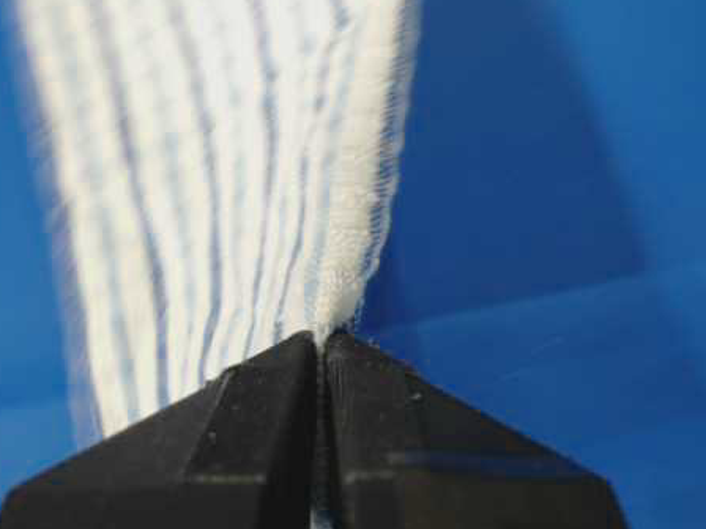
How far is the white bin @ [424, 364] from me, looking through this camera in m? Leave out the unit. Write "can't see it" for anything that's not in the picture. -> can't see it
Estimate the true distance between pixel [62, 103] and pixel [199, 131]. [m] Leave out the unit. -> 0.048
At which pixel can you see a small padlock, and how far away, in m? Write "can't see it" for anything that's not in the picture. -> can't see it
